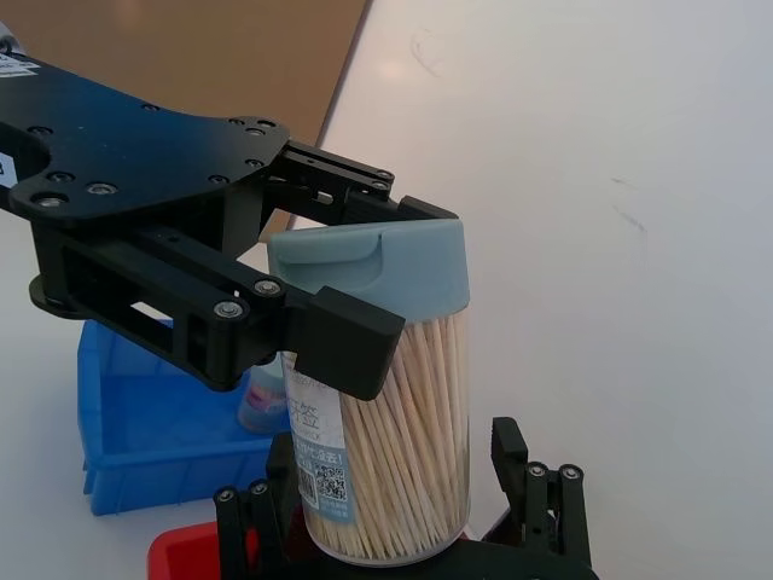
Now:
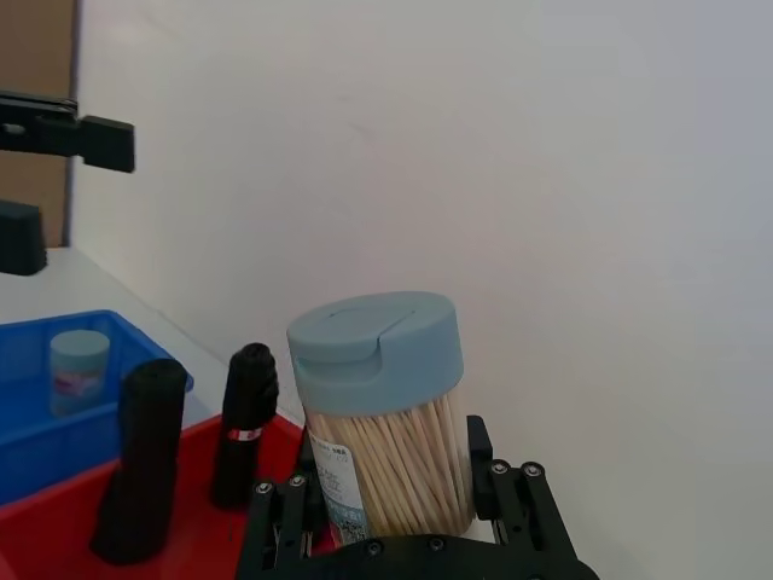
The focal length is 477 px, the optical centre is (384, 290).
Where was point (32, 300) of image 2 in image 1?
hidden
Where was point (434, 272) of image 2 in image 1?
[685, 412]
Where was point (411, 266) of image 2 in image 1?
[653, 393]
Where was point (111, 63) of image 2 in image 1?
[370, 91]
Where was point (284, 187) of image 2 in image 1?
[513, 253]
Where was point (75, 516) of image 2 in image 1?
hidden
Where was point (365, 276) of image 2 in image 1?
[586, 381]
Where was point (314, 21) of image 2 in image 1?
[603, 82]
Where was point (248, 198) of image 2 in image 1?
[469, 253]
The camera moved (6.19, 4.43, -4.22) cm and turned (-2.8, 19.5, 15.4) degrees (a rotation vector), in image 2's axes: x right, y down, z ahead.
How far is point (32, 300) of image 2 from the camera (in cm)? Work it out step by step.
In image 1: hidden, so can't triangulate
Depth ~ 66.3 cm
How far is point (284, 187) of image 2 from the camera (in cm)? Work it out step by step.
In image 1: (513, 253)
Lens distortion: small
With the camera's turn undone = (513, 253) rotated by (2.8, -19.5, -15.4) degrees = (333, 220)
Parallax in x = 333 - 284 = 49 px
Pixels from centre = 333 - 384 = -51 px
Depth = (focal length * move right - pixels from centre * move ahead) / parallax = (477 * 6.19 - (-51) * (-4.22)) / 49 = (2952.63 - 215.22) / 49 = 2737.41 / 49 = 55.9 cm
